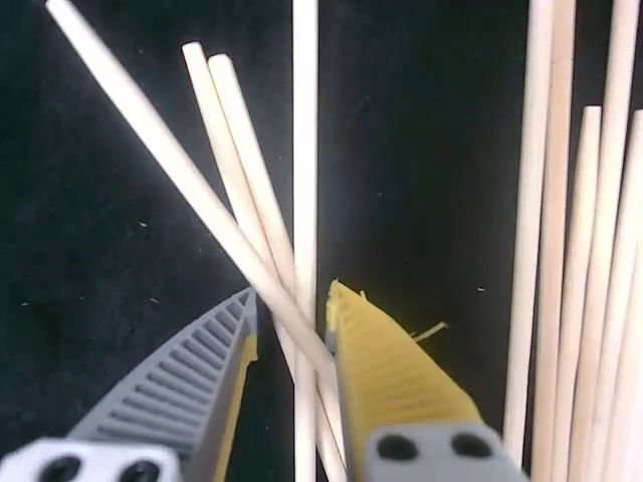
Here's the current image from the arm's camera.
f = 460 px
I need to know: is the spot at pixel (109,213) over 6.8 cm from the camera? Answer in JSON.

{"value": true}

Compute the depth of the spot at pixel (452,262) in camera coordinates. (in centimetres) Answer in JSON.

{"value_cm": 12.8}

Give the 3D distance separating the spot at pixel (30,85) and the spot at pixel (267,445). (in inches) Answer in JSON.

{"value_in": 4.4}

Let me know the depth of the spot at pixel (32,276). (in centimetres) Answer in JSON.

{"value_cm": 11.9}

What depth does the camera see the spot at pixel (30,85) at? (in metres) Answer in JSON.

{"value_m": 0.110}

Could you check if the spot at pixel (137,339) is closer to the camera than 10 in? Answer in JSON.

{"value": true}

